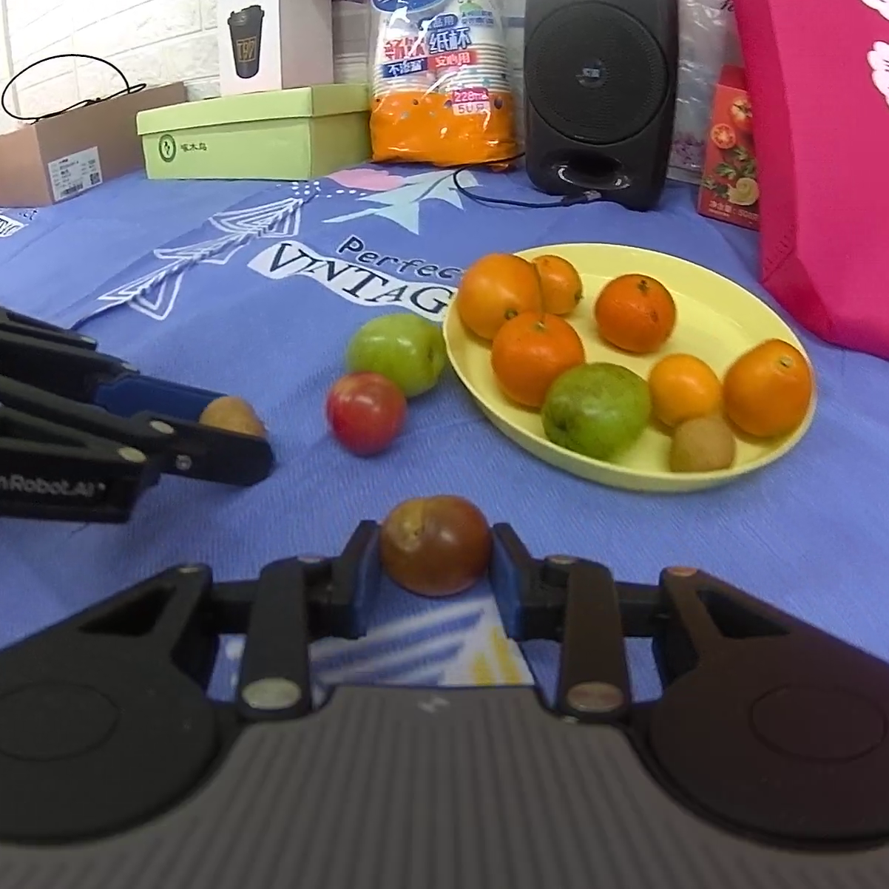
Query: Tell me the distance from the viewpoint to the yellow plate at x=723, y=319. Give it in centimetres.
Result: 28.7 centimetres
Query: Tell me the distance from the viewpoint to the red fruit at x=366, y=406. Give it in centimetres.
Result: 20.4 centimetres
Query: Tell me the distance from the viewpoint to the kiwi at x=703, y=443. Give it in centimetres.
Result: 19.4 centimetres
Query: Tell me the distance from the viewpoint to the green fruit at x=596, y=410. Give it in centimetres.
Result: 19.5 centimetres
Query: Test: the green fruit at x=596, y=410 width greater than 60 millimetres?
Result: no
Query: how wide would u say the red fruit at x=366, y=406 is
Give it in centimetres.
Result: 3.2 centimetres
